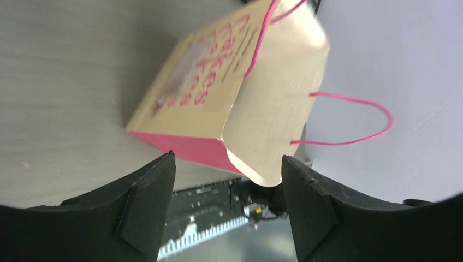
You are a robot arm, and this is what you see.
The bag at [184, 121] closer than 6 cm to the fingertips?
Answer: No
